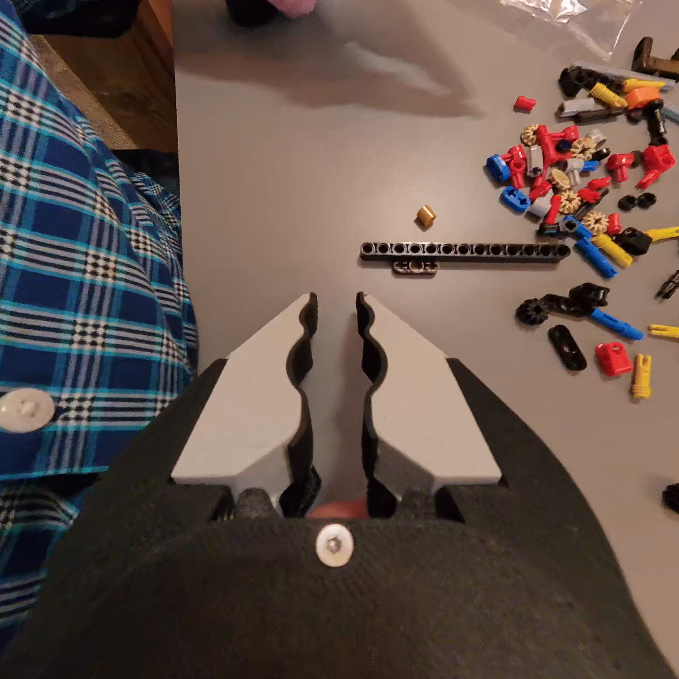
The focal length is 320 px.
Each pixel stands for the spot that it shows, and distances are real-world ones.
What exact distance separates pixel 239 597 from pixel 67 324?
0.090 meters

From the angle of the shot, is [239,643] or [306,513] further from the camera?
[306,513]

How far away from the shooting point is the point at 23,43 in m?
0.103

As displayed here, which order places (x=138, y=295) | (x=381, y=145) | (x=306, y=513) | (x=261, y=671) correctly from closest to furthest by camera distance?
(x=261, y=671)
(x=138, y=295)
(x=306, y=513)
(x=381, y=145)

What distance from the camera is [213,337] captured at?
16.3 centimetres

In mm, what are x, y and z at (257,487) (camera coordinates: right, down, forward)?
(-17, 30, 66)

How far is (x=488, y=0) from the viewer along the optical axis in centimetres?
19.0

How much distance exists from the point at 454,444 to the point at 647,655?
36 millimetres

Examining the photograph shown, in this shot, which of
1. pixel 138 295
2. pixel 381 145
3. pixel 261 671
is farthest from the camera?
pixel 381 145

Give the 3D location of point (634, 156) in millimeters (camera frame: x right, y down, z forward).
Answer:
(157, -98, 166)

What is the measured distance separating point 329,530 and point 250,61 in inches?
9.96

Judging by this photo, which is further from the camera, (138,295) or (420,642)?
(138,295)

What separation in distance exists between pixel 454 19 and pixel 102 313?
258 mm

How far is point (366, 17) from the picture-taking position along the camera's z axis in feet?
0.632

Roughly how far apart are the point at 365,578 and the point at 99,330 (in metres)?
0.102

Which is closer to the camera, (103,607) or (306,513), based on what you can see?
(103,607)

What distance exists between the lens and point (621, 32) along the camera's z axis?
0.179m

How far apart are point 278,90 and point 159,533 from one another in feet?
0.744

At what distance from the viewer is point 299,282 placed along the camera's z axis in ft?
0.546

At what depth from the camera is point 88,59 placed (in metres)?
0.467

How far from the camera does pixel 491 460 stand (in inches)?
2.66

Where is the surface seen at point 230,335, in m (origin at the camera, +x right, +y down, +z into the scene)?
(-0.056, -0.002, 0.163)

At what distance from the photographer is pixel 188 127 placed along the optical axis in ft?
0.606
